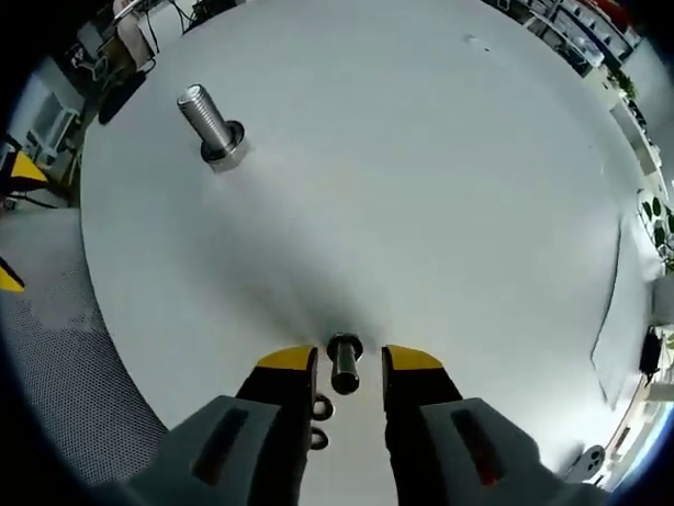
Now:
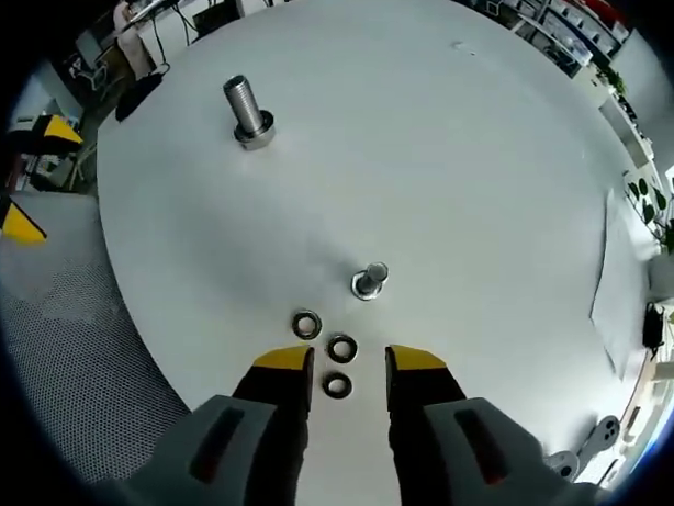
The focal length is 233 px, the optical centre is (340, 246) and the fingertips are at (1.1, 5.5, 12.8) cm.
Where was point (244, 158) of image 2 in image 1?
[216, 179]
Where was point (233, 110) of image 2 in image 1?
[193, 127]
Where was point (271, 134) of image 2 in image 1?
[244, 150]
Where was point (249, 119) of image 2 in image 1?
[215, 135]
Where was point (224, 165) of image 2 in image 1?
[194, 187]
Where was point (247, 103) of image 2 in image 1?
[209, 118]
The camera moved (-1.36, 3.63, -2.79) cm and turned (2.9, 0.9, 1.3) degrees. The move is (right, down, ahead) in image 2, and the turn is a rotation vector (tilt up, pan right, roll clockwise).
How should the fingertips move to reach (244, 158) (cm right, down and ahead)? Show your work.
Match in image 1: (216, 179)
Lens distortion: too large to triangulate
Depth: about 18.0 cm
Right of the camera: about -8.4 cm
Down from the camera: about -7.7 cm
From the fingertips = (right, down, depth) - fingertips = (-8.4, -7.7, 18.0) - (1.1, 5.5, 12.8) = (-9.5, -13.2, 5.2) cm
Would closing now pinch that exact spot? no
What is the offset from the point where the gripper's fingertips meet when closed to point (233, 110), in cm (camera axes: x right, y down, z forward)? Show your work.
Match in image 1: (193, 127)
Lens distortion: too large to triangulate
Depth: about 14.2 cm
Right of the camera: about -8.2 cm
Down from the camera: about -10.5 cm
From the fingertips = (right, down, depth) - fingertips = (-8.2, -10.5, 14.2) - (1.1, 5.5, 12.8) = (-9.3, -16.0, 1.4) cm
Would closing now pinch that exact spot? no
